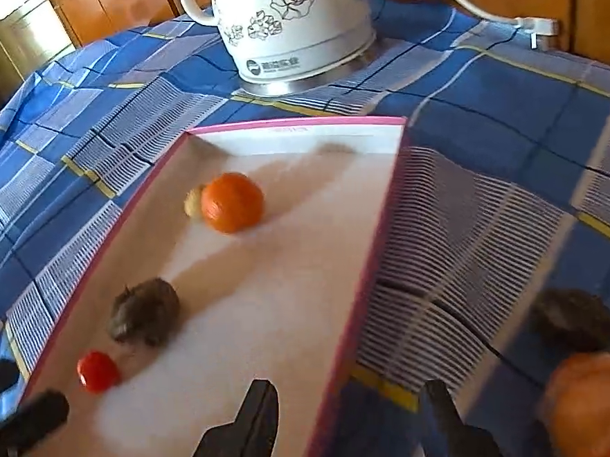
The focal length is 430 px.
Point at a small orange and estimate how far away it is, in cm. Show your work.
Position in the image: (230, 198)
Opposite edges: (232, 172), (232, 233)
Apparent span = 233 - 172 = 61 px
Actual span: about 3.8 cm
Depth = focal length * actual span / apparent span = 430 * 3.8 / 61 = 26.8 cm
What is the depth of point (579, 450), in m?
0.126
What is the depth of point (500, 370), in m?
0.189
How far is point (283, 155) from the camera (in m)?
0.310
